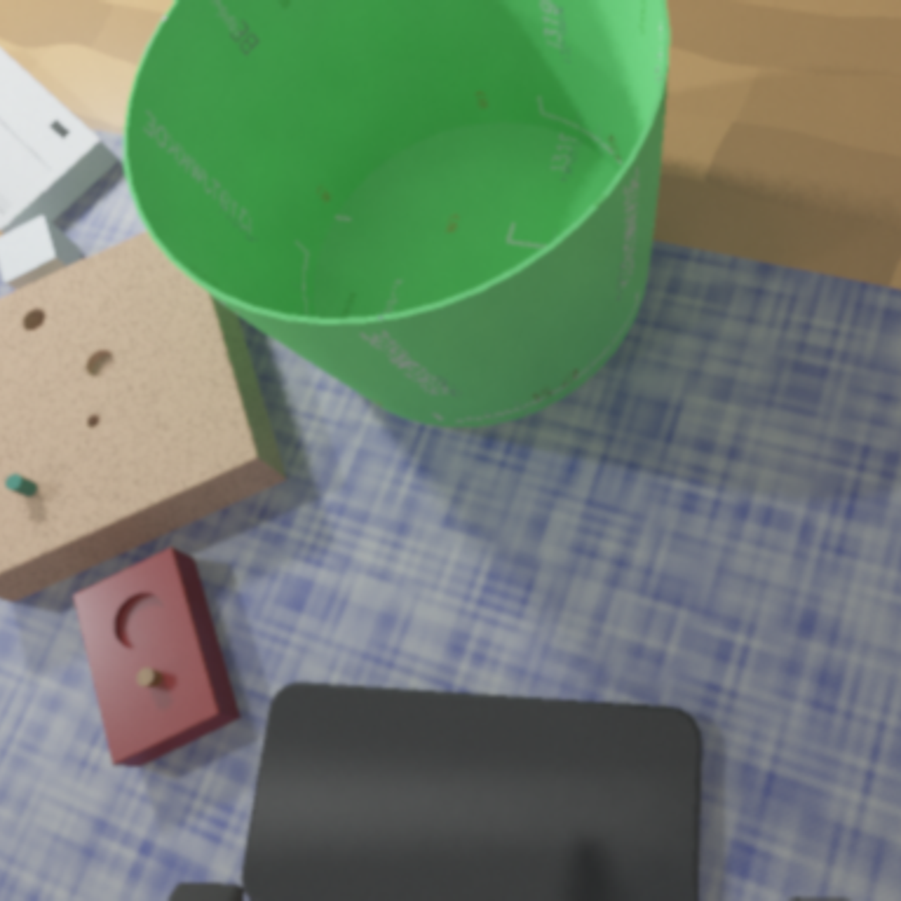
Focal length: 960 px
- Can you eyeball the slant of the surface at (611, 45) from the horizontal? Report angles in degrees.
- 82°
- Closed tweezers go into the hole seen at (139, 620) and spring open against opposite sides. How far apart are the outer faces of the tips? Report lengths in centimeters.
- 2.1 centimeters
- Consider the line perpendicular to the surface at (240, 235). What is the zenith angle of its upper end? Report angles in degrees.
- 82°
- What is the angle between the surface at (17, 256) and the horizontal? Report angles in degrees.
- 0°
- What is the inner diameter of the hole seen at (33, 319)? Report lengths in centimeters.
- 1.1 centimeters
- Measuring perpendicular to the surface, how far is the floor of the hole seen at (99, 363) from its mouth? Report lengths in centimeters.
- 0.4 centimeters
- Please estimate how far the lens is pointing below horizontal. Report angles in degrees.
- 64°
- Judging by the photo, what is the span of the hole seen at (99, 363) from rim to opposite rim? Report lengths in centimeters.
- 1.2 centimeters
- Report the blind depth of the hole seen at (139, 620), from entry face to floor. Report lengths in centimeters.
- 0.4 centimeters
